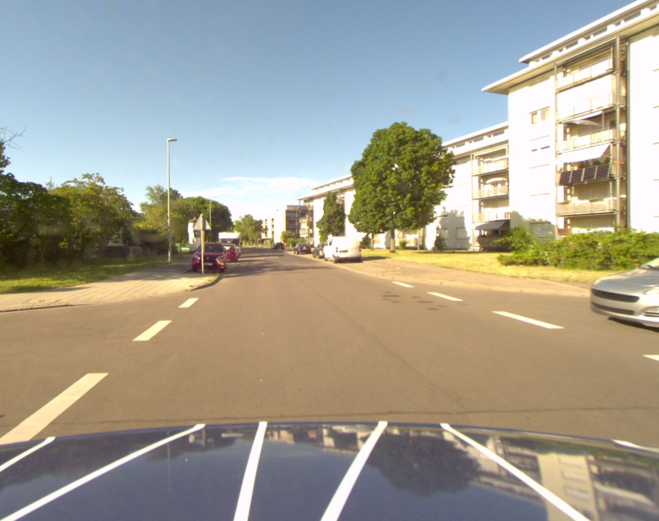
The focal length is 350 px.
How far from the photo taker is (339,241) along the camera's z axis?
25.0 m

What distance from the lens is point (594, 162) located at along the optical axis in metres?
35.6

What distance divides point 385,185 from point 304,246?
16271mm

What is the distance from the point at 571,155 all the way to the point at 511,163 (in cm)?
787

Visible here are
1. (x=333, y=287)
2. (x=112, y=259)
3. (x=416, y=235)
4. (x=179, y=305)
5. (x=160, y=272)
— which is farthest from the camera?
(x=416, y=235)

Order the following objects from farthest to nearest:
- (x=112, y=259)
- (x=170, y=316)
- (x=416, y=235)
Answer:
1. (x=416, y=235)
2. (x=112, y=259)
3. (x=170, y=316)

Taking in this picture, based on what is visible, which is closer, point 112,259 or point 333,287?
point 333,287

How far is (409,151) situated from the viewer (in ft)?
96.1

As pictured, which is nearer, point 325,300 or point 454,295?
point 325,300

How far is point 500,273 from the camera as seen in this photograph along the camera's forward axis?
14.7m

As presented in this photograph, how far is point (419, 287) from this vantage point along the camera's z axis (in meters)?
12.1

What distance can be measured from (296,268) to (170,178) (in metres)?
11.8

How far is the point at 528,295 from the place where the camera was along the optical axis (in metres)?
10.7

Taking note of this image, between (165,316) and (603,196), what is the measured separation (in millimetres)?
36146

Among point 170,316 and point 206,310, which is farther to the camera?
point 206,310

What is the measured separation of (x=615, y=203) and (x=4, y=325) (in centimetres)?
3928

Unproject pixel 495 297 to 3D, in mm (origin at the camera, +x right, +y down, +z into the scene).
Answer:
(4081, 937, 10194)

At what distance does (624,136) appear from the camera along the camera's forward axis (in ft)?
108

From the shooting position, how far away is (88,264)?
21.6 m

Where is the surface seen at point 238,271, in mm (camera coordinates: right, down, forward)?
(-5562, 646, 20335)

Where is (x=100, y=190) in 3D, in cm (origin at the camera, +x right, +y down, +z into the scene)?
(-1497, -451, 2050)

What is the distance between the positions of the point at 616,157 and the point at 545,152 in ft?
21.3

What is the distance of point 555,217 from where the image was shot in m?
37.9
